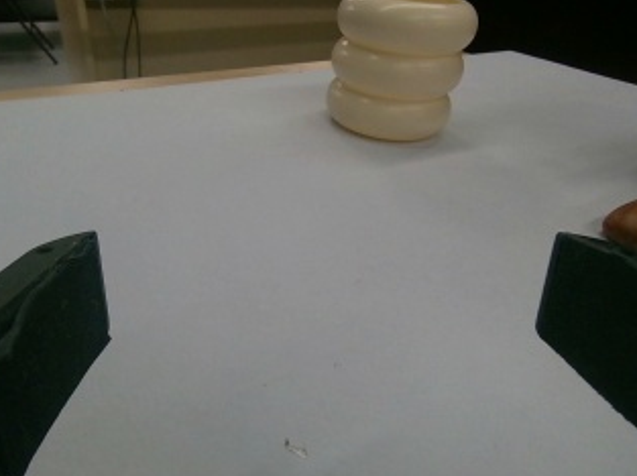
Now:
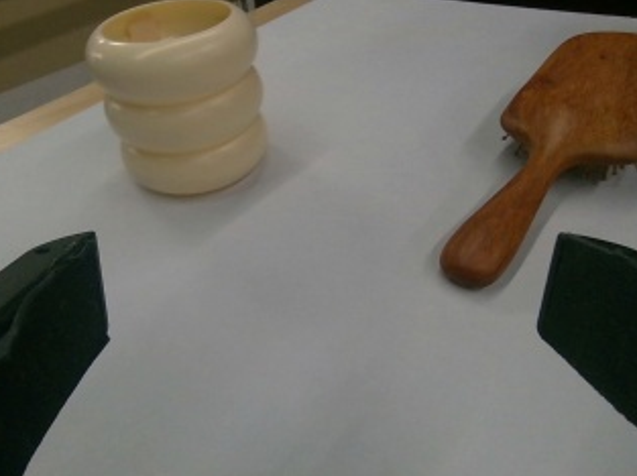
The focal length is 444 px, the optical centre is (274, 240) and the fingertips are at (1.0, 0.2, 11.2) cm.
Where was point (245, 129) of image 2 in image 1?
[435, 99]
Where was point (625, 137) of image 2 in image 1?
out of view
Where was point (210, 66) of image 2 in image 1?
[436, 32]
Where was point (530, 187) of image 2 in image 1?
out of view
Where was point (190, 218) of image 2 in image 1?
[369, 154]
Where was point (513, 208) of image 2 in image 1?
out of view
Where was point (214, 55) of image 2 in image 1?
[440, 25]
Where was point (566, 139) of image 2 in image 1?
out of view
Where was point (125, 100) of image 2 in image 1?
[355, 41]
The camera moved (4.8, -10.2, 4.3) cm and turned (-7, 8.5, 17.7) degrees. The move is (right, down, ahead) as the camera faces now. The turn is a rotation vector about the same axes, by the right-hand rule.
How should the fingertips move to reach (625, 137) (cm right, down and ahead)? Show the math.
Same point in image 1: out of view, so can't triangulate
Depth ≈ 24.3 cm
Right of the camera ≈ 19.5 cm
Down from the camera ≈ -5.7 cm
Offset = (right, down, depth) − fingertips = (19.5, -5.7, 24.3) − (1.0, 0.2, 11.2) = (18.5, -5.9, 13.1) cm
Would the fingertips close on that exact spot? no
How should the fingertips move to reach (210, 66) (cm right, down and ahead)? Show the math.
Same point in image 1: (436, 32)
Lens distortion: small
Without the rotation = (436, 32) rotated by (7, -8.5, -17.7) degrees = (294, -62)
Parallax in y = -62 − 66 = -128 px
Pixels from centre = -62 − 240 = -302 px
Depth = (focal length × move down − pixels from centre × move ahead) / parallax = (444 × (-10.2) − (-302) × 4.3) / (-128) = (-4528.8 − (-1298.6)) / (-128) = -3230.2 / (-128) = 25.2 cm
Right of the camera = (x − centre x) × depth / focal length = (210 − 274) × 25.2 / 444 = -3.6 cm
Down from the camera = (y − centre y) × depth / focal length = (66 − 240) × 25.2 / 444 = -9.9 cm
Offset = (right, down, depth) − fingertips = (-3.6, -9.9, 25.2) − (1.0, 0.2, 11.2) = (-4.6, -10.1, 14.0) cm
Would the fingertips close on that exact spot? no
